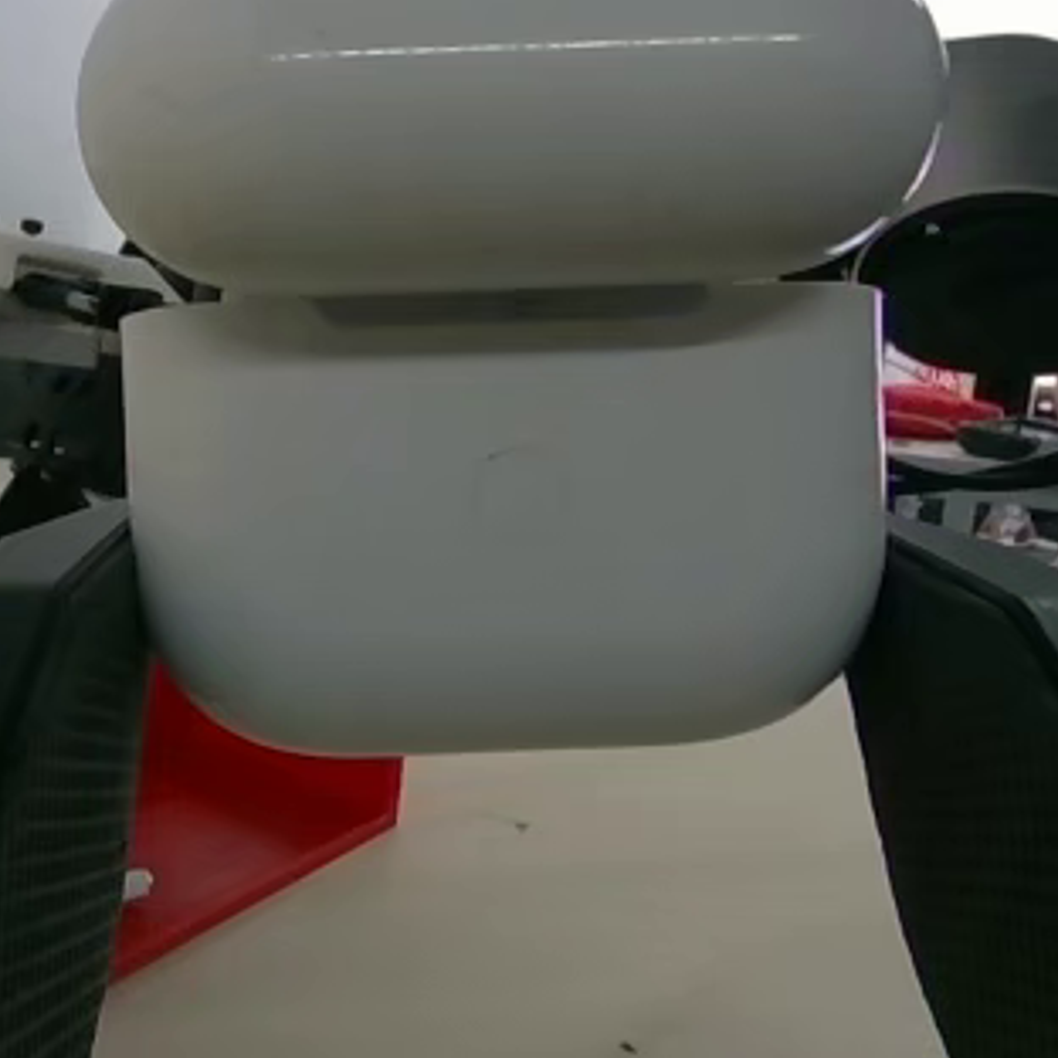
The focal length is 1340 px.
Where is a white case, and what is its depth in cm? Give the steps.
Pixel: (510, 344)
Edge pixels: (133, 532), (882, 512)
Size in the image = sqrt((882 - 133)^2 + (532 - 512)^2) = 749 px
Physical size ≈ 5.0 cm
Distance from the camera = focal length * physical size / size in the image = 1340 * 5.0 / 749 = 8.9 cm
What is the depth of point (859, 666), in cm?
9.6
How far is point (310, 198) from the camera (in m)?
0.076
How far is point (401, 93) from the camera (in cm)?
7.3
